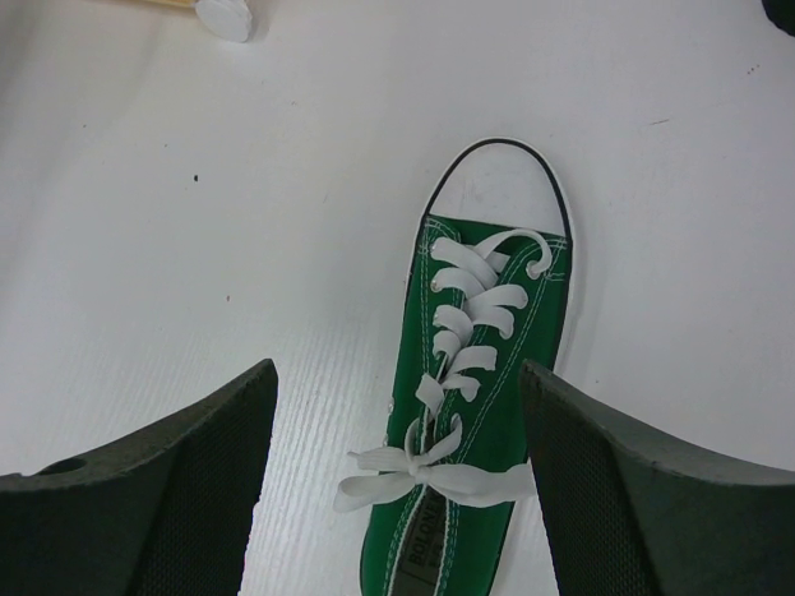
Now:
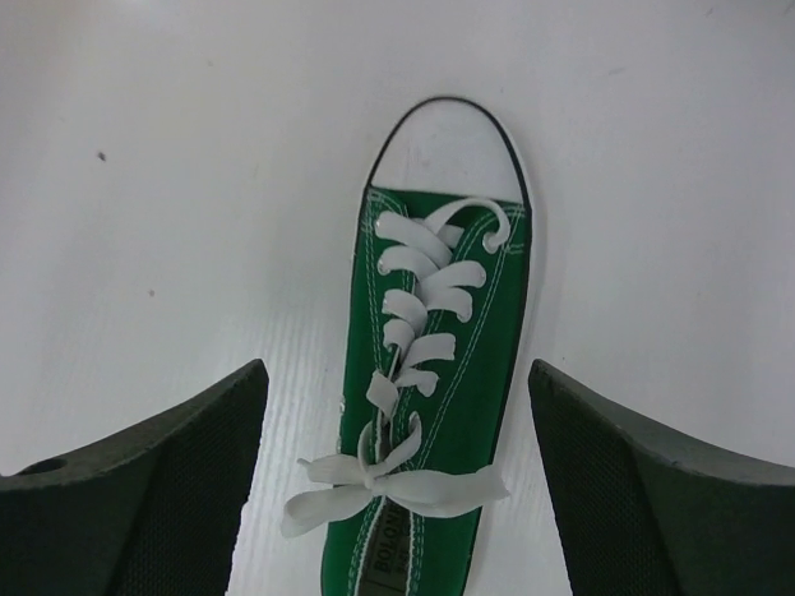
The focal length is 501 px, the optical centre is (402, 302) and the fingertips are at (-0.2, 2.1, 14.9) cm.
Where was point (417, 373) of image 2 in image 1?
[461, 379]
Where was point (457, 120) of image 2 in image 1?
[509, 161]
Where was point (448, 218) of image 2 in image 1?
[496, 246]
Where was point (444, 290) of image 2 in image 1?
[489, 308]
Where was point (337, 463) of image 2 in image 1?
[384, 454]
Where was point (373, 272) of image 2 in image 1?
[426, 289]
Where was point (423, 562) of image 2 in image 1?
[455, 552]
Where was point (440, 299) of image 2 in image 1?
[485, 316]
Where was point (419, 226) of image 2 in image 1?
[470, 251]
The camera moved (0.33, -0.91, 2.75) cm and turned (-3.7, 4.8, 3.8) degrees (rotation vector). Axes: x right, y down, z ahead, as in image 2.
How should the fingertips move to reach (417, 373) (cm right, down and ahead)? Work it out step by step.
Match in image 1: (461, 379)
Lens distortion: small
With the camera's turn undone = (461, 379) rotated by (3.7, -4.8, -3.8) degrees = (422, 343)
Parallax in y = 343 - 373 = -30 px
Pixels from centre = 343 - 302 = 41 px
Depth = (focal length · move down - pixels from centre · move ahead) / parallax = (501 · (-0.91) - 41 · 2.75) / (-30) = (-455.91 - 112.75) / (-30) = -568.66 / (-30) = 19.0 cm
Right of the camera = (x - centre x) · depth / focal length = (417 - 402) · 19.0 / 501 = 0.6 cm
Down from the camera = (y - centre y) · depth / focal length = (373 - 302) · 19.0 / 501 = 2.7 cm
From the fingertips = (right, down, depth) - fingertips = (0.6, 2.7, 19.0) - (-0.2, 2.1, 14.9) = (0.8, 0.6, 4.1) cm
Would the fingertips close on that exact spot? no
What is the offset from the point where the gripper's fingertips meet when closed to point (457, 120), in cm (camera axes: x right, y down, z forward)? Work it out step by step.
Match in image 1: (509, 161)
Lens distortion: small
With the camera's turn undone = (509, 161) rotated by (3.7, -4.8, -3.8) degrees = (457, 122)
Parallax in y = 122 - 120 = 2 px, too small to triangulate
Depth ≈ 27.2 cm
Right of the camera = (x - centre x) · depth / focal length = (457 - 402) · 27.2 / 501 = 3.0 cm
Down from the camera = (y - centre y) · depth / focal length = (120 - 302) · 27.2 / 501 = -9.9 cm
From the fingertips = (right, down, depth) - fingertips = (3.0, -9.9, 27.2) - (-0.2, 2.1, 14.9) = (3.2, -12.0, 12.3) cm
Would the fingertips close on that exact spot? no
